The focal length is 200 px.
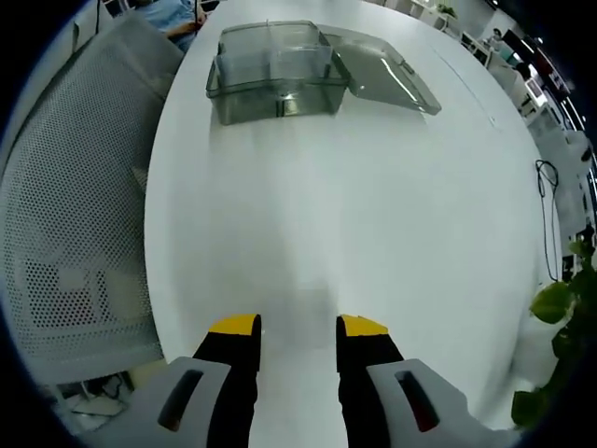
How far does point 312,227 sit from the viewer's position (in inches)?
5.60

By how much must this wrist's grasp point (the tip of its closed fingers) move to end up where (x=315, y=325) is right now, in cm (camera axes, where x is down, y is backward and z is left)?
(0.7, -0.3, -0.8)

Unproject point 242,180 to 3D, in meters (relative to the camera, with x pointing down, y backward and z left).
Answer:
(-0.037, -0.146, 0.044)

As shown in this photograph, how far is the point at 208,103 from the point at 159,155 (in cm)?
7.4

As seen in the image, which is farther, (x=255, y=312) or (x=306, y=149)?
(x=306, y=149)

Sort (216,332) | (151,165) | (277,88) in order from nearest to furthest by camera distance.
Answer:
(216,332) → (277,88) → (151,165)

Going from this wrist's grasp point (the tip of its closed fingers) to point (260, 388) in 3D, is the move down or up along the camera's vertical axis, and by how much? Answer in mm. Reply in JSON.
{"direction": "down", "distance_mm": 62}

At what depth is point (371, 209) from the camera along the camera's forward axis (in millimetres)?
148

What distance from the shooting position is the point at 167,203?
0.138m

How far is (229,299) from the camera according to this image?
128 mm

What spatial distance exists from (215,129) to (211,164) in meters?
0.040

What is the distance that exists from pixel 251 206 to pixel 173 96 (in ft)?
0.618

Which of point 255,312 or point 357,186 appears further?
point 357,186

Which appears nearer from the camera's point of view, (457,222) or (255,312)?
(255,312)

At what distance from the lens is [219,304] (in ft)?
0.415

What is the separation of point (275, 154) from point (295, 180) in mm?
29

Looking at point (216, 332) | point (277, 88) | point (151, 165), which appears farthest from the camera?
point (151, 165)

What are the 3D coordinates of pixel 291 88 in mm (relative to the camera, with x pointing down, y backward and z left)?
(-107, -123, 6)

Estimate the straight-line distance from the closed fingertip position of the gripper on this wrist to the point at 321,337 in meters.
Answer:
0.020

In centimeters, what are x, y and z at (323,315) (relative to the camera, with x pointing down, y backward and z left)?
(6.1, -13.0, -1.7)

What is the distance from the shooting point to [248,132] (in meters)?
0.156

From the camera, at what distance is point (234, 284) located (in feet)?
0.428

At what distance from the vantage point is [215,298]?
0.127 metres

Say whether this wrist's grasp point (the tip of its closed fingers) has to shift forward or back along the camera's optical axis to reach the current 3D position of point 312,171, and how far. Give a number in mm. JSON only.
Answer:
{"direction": "forward", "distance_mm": 26}

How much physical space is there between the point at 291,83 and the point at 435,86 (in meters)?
0.277

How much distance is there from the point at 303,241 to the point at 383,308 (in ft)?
0.266

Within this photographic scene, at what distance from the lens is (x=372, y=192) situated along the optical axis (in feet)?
0.496
